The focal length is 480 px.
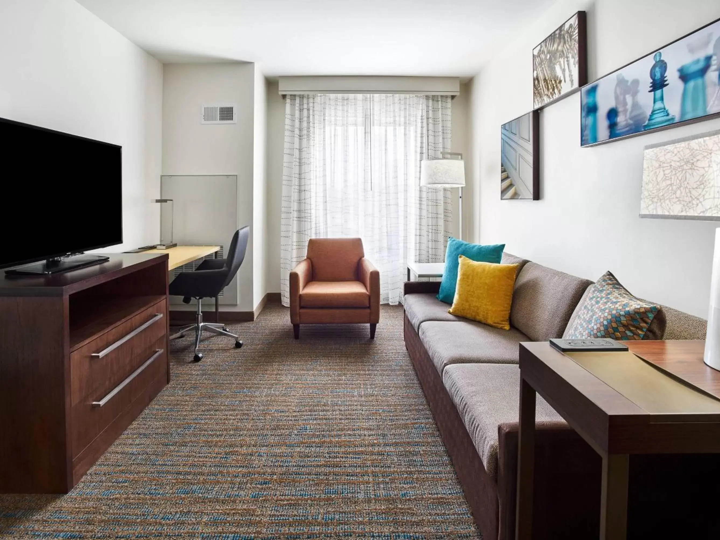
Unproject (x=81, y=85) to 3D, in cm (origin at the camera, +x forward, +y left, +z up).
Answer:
(321, 187, 124)

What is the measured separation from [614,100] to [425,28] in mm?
1807

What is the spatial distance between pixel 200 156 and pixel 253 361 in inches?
88.3

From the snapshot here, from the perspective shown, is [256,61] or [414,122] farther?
[414,122]

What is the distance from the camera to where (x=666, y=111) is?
2.13 meters

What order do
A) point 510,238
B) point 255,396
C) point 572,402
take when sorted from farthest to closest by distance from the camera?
point 510,238
point 255,396
point 572,402

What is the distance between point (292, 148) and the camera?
5.38m

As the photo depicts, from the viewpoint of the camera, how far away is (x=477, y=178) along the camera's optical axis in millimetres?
5267

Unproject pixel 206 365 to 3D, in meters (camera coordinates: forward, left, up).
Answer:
(3.43, 1.10, -0.68)

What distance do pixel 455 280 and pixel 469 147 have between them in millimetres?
2724

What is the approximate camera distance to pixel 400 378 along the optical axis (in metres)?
3.21

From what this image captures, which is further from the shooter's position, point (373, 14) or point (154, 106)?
point (154, 106)

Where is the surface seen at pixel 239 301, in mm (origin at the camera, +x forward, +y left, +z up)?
(4779, 1206, -316)

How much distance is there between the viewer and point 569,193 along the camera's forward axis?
122 inches

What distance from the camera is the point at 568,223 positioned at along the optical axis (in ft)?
10.2

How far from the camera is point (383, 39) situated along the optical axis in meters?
4.02

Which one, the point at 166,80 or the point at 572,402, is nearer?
the point at 572,402

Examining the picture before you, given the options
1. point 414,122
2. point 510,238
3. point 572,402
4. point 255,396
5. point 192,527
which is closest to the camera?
point 572,402

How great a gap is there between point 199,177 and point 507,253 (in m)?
2.96

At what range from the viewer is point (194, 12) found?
11.2 feet

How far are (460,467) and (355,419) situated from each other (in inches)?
31.6

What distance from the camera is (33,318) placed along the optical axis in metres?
1.81

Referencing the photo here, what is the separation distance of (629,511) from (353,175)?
4.58m
